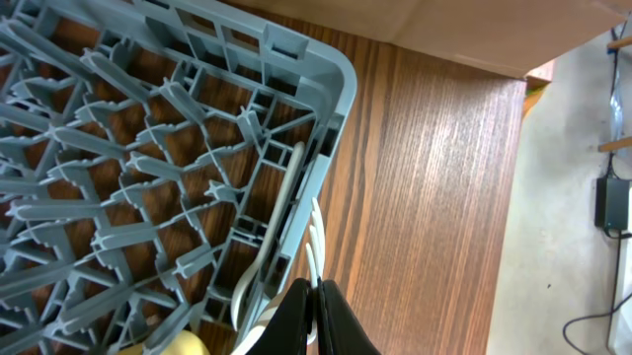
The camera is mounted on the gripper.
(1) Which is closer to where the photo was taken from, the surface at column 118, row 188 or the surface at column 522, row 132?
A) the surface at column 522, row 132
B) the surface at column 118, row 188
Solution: B
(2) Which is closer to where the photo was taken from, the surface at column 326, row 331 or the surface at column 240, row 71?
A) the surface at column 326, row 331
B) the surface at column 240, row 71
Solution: A
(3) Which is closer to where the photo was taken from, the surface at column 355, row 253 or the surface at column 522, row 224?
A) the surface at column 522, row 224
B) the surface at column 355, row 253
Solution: B
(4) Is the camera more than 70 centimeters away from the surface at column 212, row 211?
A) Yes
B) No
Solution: B
